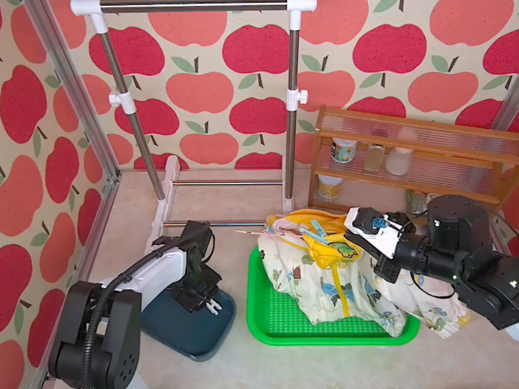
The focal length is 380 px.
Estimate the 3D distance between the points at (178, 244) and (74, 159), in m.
0.579
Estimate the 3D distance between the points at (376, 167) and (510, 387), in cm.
58.1
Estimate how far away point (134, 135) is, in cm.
90.5
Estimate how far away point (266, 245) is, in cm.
92.5
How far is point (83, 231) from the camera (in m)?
1.079
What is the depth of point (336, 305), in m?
0.888
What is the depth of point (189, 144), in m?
1.189
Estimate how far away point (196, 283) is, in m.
0.779
